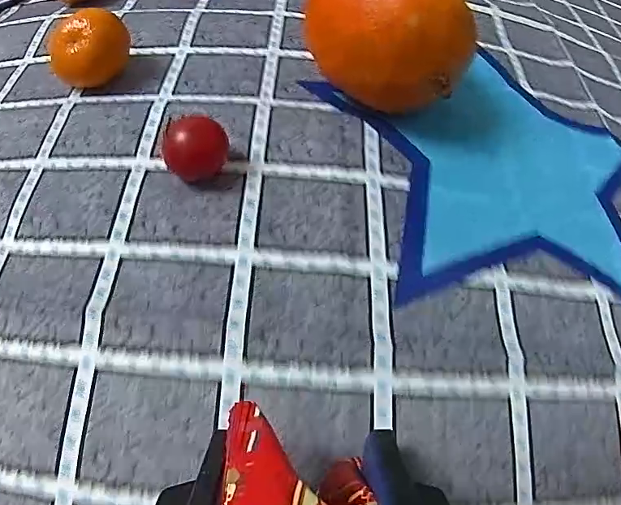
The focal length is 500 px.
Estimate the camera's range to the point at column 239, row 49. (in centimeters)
About 22.1 centimeters from the camera.
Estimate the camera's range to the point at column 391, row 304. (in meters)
The depth is 0.150 meters.
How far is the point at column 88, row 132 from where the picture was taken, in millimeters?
The depth is 182 millimeters.
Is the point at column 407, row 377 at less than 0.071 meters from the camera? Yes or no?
No
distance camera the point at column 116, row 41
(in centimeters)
Somewhere near 18.7 centimeters.
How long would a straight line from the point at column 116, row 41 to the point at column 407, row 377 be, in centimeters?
That's roughly 17.3 centimeters.
